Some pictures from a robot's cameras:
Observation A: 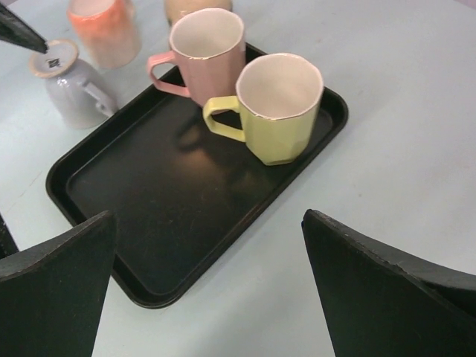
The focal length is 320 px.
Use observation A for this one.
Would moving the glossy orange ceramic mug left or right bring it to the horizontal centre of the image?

Right

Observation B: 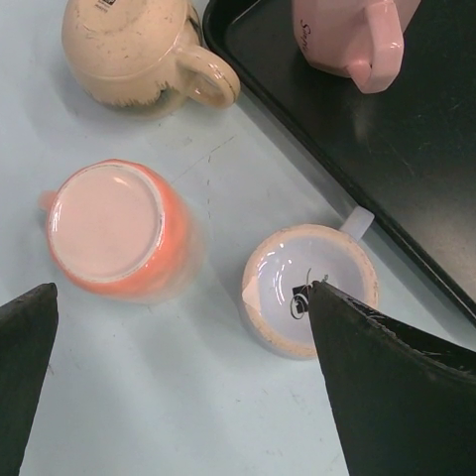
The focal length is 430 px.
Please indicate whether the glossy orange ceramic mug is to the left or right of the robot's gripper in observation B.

Left

